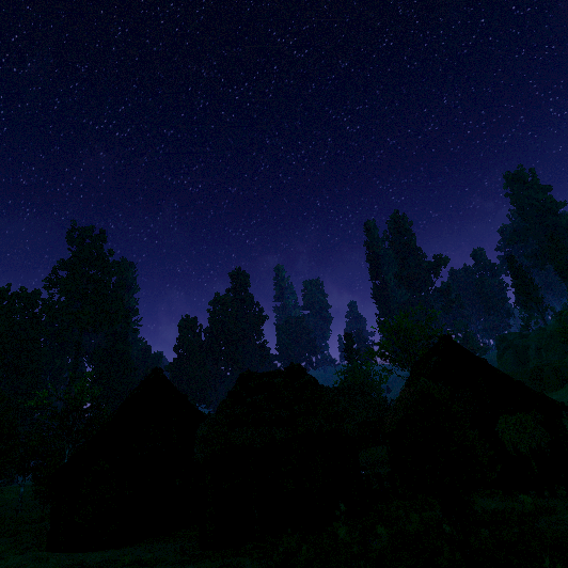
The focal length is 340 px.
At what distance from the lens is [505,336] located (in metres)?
72.6

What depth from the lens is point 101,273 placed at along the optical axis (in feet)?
267

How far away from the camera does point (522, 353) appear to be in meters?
65.7

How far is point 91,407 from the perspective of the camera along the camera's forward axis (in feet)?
146

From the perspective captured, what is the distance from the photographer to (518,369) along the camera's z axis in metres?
58.5

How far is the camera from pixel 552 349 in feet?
195

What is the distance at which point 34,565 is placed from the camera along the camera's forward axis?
11859mm

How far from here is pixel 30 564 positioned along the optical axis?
1201cm

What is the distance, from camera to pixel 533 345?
63044 mm
